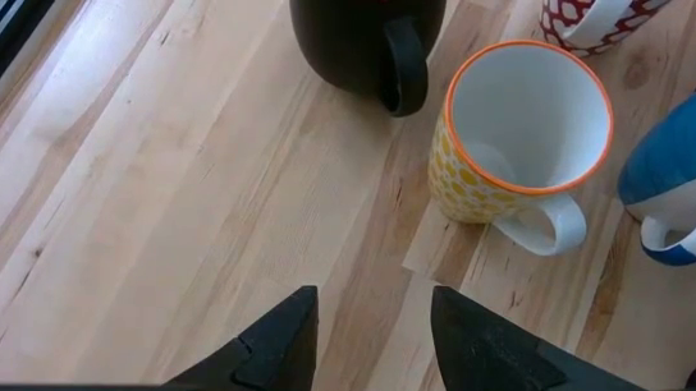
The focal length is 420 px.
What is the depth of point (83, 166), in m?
0.32
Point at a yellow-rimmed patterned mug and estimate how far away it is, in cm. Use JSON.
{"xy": [523, 133], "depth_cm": 27.2}
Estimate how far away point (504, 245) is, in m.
0.30
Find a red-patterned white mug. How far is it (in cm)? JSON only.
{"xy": [586, 24], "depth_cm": 25.9}
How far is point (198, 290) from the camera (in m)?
0.30
